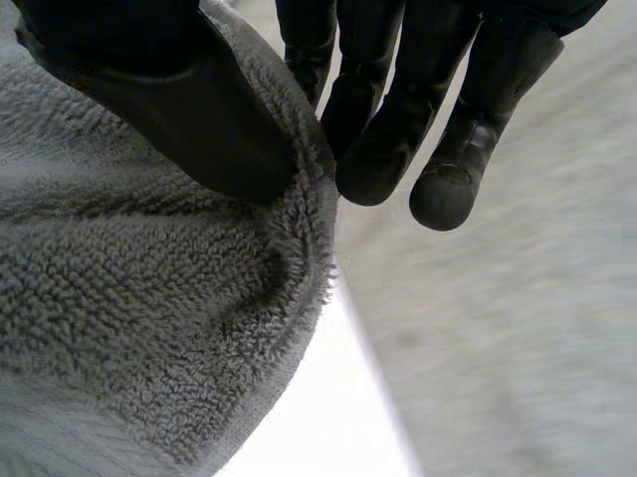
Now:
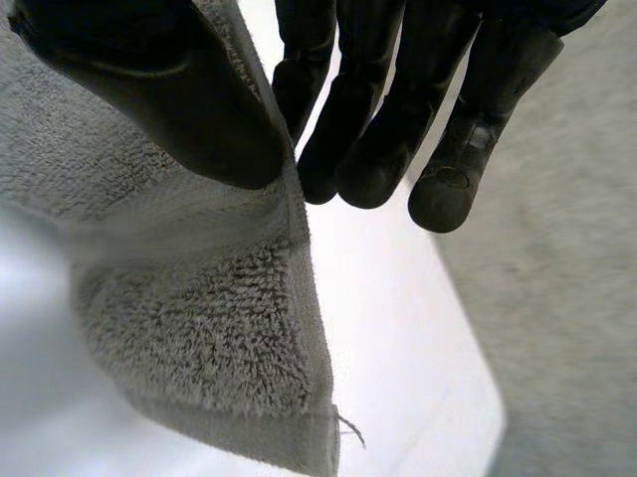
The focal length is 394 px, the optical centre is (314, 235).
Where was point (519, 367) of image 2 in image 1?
out of view
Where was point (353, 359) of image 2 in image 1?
out of view
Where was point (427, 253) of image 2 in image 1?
[383, 453]
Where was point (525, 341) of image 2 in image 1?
out of view
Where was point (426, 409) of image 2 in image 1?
out of view
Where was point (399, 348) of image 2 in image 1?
out of view
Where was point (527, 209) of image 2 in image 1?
[507, 400]
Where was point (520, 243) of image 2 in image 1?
[502, 446]
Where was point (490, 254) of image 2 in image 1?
[465, 456]
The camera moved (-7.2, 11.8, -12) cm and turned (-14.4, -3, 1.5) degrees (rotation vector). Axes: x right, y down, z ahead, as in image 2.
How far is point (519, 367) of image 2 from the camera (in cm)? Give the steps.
Match in image 1: out of view, so can't triangulate
Depth by eye ~ 67.7 cm
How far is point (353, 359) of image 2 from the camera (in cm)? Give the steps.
Match in image 1: out of view, so can't triangulate
Depth by eye ~ 44.5 cm
